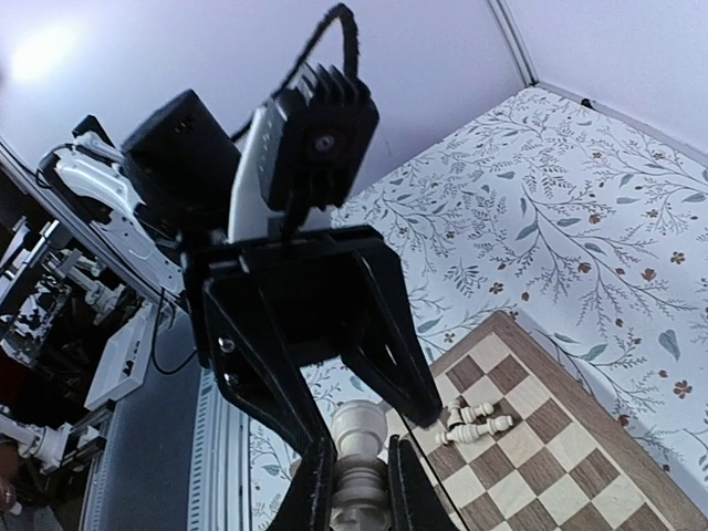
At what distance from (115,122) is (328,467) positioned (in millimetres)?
784

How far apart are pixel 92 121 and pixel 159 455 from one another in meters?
0.56

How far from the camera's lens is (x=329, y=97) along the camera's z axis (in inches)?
4.45

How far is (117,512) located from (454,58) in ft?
3.67

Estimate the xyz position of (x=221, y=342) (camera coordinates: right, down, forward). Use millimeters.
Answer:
(-56, 33, 149)

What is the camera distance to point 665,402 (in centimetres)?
22.6

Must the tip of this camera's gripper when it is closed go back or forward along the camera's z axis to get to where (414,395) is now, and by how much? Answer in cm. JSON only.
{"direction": "forward", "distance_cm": 4.9}

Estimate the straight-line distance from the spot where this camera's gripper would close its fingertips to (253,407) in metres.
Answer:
0.07

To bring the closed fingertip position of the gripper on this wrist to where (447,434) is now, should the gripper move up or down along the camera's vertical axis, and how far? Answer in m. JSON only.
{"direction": "down", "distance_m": 0.096}

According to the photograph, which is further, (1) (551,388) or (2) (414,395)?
(1) (551,388)

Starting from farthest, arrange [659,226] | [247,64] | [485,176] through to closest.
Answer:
[247,64] → [485,176] → [659,226]

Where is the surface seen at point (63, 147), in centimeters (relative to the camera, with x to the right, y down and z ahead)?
(-32.9, -12.9, 32.3)

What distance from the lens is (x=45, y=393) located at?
1.96 m

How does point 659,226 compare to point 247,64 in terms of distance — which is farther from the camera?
point 247,64

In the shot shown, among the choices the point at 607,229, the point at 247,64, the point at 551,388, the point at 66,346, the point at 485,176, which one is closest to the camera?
the point at 551,388

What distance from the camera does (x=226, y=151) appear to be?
0.20 m

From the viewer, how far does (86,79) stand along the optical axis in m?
0.55

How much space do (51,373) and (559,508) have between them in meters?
3.15

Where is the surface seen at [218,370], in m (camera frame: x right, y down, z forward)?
(-0.062, 0.048, 0.158)

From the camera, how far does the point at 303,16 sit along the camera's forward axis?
58.4 cm

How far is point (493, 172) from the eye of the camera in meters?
0.56

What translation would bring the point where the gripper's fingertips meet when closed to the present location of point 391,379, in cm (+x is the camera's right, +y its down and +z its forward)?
(1.5, 0.1, 7.3)

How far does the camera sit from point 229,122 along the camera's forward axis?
0.67 meters

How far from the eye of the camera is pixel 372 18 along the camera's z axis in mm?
608

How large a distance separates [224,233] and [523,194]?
1.372 ft

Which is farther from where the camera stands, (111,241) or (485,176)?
(111,241)

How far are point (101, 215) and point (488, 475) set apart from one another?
1.677 ft
